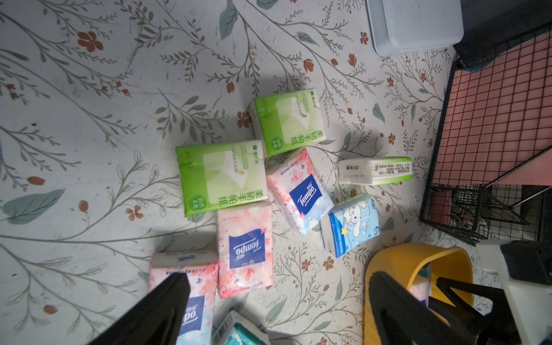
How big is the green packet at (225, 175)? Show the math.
Real span ~ 7.0 cm
Endpoints: (181, 181), (264, 170)
Span in the image = sqrt((264 - 181)**2 + (181 - 170)**2) = 84 px
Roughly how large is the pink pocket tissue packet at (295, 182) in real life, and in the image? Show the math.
Real span ~ 7.4 cm
Endpoints: (283, 160), (318, 222)
Span in the image = sqrt((318 - 283)**2 + (222 - 160)**2) = 71 px
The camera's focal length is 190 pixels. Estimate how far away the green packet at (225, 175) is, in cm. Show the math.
Distance from the camera = focal length * real span / span in the image = 190 * 7.0 / 84 = 15.8 cm
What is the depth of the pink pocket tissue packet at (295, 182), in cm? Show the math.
Distance from the camera = focal length * real span / span in the image = 190 * 7.4 / 71 = 19.8 cm
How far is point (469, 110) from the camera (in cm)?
32.4
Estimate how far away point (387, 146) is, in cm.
29.7
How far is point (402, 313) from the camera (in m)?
0.072
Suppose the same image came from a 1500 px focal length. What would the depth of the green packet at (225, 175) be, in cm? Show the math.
Distance from the camera = focal length * real span / span in the image = 1500 * 7.0 / 84 = 125.0 cm
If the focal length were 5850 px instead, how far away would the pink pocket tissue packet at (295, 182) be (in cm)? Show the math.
Distance from the camera = focal length * real span / span in the image = 5850 * 7.4 / 71 = 609.7 cm
